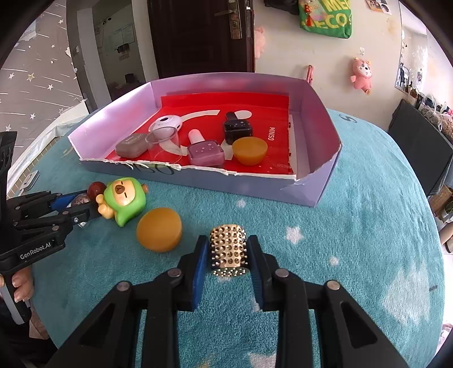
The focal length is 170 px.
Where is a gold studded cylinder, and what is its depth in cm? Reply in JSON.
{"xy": [228, 249], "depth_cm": 10.7}
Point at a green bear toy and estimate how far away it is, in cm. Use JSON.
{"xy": [124, 199], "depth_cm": 12.8}
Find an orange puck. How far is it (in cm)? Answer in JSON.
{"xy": [159, 229], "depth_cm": 11.8}
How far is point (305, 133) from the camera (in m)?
0.21
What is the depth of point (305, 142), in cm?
20.1
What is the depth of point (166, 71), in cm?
98.3
